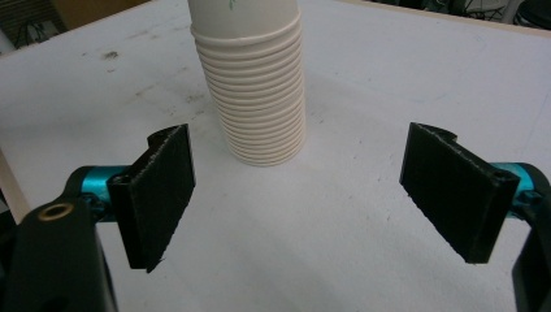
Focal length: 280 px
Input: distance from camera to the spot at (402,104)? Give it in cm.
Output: Approximately 27.2 cm.
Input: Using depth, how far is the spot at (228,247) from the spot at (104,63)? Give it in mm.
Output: Approximately 362 mm.
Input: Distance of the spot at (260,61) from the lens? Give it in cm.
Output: Approximately 16.8 cm.
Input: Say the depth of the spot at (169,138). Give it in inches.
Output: Approximately 3.6 in.
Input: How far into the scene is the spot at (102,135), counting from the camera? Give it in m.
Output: Approximately 0.285 m.
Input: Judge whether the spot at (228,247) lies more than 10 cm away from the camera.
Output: Yes.
